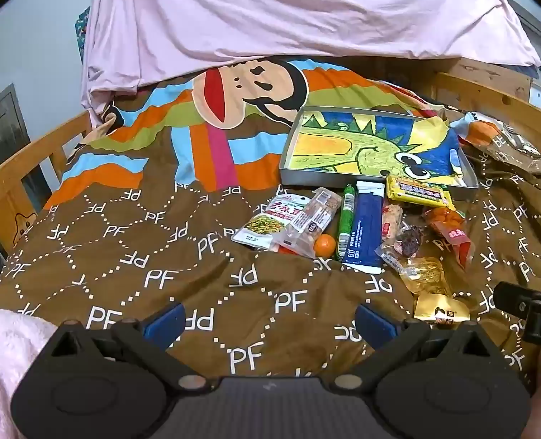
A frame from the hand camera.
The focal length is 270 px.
is the camera less than 0.2 m away from pixel [385, 227]
[a] No
[b] Yes
a
is the camera less than 0.1 m away from pixel [180, 288]
[a] Yes
[b] No
b
is the camera less than 0.52 m away from pixel [266, 268]
[a] No
[b] Yes
b
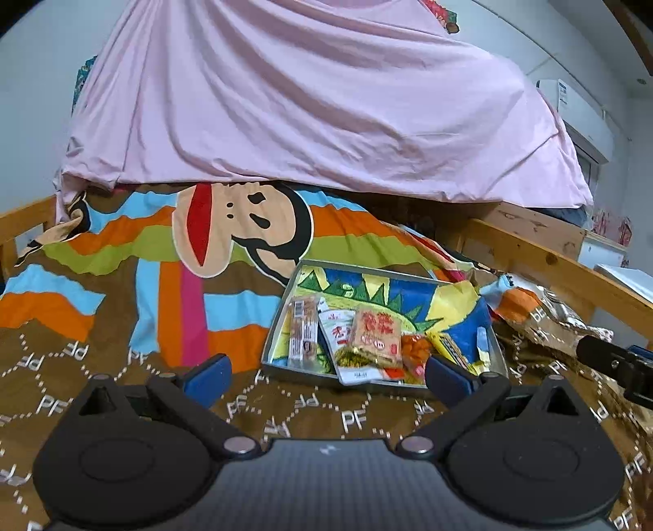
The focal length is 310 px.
is the camera less than 0.8 m away from pixel [252, 256]
[a] Yes
[b] No
a
is the camera less than 1.2 m away from pixel [550, 132]
[a] Yes
[b] No
a
is the camera less than 0.4 m away from pixel [467, 170]
[a] No
[b] Yes
a
